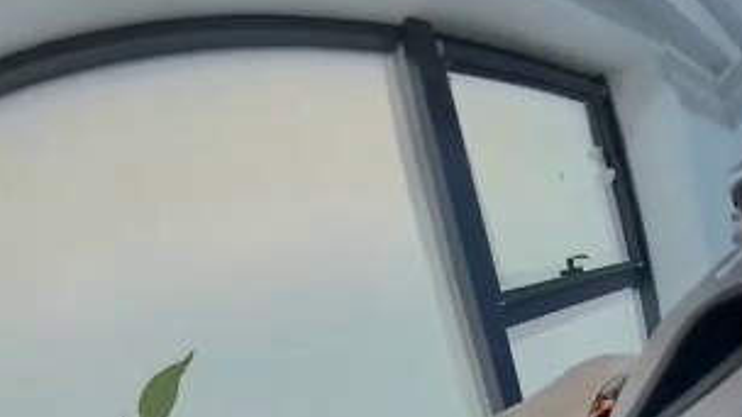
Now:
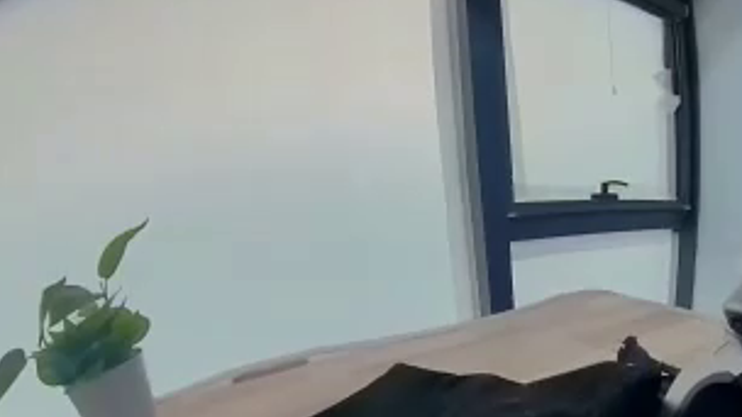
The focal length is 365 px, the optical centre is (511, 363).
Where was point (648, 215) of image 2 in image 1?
[611, 279]
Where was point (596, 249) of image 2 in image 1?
[576, 320]
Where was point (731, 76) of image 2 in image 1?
[654, 141]
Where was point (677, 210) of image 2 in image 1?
[633, 269]
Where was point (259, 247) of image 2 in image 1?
[264, 374]
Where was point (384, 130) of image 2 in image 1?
[371, 243]
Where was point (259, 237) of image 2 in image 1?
[263, 364]
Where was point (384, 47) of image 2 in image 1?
[358, 163]
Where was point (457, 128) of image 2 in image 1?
[437, 232]
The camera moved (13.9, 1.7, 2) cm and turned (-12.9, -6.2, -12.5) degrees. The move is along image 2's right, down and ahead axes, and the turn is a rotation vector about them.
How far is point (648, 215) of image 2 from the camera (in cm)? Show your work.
Match in image 1: (611, 279)
Lens distortion: too large to triangulate
Estimated depth ≈ 122.0 cm
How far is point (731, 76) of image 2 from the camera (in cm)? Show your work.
Match in image 1: (654, 141)
Lens distortion: too large to triangulate
Estimated depth ≈ 97.5 cm
